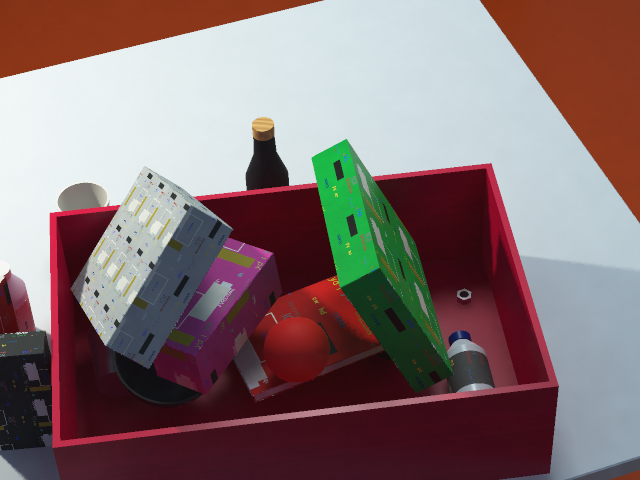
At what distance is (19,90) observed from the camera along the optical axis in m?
2.641

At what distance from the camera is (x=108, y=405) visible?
2163 millimetres

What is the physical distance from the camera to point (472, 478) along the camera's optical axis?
80.67 inches

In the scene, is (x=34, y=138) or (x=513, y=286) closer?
(x=513, y=286)

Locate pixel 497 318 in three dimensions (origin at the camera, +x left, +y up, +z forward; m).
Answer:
(-0.244, -0.108, 2.248)

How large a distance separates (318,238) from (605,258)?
0.413 meters

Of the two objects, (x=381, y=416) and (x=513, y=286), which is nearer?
(x=381, y=416)

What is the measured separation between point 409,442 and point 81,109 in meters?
0.909

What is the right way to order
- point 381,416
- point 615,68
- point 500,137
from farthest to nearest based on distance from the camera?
point 615,68
point 500,137
point 381,416

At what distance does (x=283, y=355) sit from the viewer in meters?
2.035

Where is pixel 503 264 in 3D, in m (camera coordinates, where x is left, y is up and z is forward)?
(-0.243, -0.032, 2.170)

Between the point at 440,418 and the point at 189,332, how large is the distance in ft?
1.070

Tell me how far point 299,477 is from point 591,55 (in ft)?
7.844

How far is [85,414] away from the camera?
2153 millimetres

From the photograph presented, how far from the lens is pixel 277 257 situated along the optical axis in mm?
2287

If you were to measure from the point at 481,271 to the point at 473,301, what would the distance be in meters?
0.059

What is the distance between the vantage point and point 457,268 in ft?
7.606

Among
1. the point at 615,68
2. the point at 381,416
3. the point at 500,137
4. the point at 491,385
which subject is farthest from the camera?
the point at 615,68

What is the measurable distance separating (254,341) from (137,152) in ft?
1.606

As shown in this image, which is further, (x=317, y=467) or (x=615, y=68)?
(x=615, y=68)

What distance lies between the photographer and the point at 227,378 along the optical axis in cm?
218.8

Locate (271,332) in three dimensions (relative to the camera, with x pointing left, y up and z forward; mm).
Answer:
(61, -116, 2058)

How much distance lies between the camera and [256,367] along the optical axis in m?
2.124
